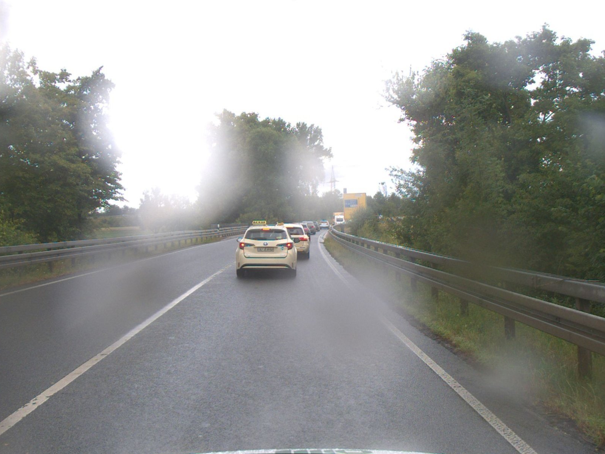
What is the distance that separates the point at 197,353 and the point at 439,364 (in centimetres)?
280

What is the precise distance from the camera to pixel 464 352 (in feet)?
24.1

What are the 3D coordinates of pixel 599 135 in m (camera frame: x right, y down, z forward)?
(4.62, -1.36, 9.58)

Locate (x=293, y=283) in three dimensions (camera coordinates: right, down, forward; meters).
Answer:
(-0.23, 1.39, 15.89)

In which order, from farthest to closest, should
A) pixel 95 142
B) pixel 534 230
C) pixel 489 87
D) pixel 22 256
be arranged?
pixel 95 142, pixel 489 87, pixel 22 256, pixel 534 230

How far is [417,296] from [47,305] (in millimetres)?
7153

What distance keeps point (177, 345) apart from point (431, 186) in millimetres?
17864

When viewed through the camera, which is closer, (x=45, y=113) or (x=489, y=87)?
(x=489, y=87)

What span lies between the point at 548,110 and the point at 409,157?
13.6 metres

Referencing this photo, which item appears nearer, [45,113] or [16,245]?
[16,245]

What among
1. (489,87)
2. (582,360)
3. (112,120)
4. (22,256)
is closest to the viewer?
(582,360)

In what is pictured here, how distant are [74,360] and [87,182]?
23.0m

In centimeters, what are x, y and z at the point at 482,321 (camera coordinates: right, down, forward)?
(261, 131, 894)

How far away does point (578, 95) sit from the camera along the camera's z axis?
16.4 metres

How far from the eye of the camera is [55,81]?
2904cm

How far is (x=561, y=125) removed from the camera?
51.5 ft

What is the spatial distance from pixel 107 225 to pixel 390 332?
25.7 m

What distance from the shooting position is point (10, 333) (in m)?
8.37

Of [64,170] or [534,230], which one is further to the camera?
[64,170]

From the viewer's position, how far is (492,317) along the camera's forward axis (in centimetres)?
956

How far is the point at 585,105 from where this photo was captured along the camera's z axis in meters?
15.4

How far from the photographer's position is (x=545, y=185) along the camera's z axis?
40.9 ft

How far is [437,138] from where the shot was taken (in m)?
24.5
